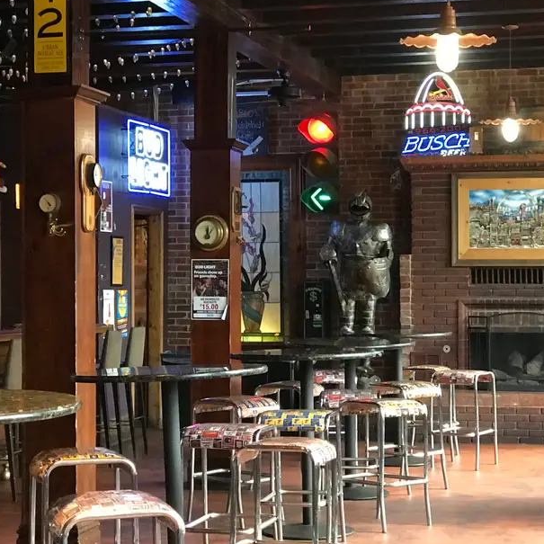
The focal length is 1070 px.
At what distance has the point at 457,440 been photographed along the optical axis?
8.92 m

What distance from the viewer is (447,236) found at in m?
9.77

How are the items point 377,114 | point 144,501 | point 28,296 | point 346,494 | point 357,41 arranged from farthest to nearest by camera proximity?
point 377,114, point 357,41, point 346,494, point 28,296, point 144,501

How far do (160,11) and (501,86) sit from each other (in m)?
3.80

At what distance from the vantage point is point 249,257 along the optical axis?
11.0 meters

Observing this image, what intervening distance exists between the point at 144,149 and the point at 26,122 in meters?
5.08

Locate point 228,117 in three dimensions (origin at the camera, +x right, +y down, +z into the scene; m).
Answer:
(-0.30, -1.07, 7.35)

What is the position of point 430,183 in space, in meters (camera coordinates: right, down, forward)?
(1.45, -0.81, 9.78)

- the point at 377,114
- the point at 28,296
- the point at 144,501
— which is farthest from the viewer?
the point at 377,114

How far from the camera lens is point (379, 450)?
592 cm

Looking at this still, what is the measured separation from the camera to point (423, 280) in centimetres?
982

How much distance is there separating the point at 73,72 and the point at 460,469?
4.28 m

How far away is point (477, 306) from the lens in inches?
383

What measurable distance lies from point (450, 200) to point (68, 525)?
697 cm

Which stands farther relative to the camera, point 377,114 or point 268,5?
point 377,114

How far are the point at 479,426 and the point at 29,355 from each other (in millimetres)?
5031

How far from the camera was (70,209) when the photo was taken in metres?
5.14

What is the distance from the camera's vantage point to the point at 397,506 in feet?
21.3

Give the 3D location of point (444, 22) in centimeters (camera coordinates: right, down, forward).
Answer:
(88, -126, 539)

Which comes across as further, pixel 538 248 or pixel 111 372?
pixel 538 248

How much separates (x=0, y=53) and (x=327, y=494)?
16.3 feet

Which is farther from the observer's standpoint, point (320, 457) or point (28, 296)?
point (28, 296)

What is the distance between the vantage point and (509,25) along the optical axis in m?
7.57
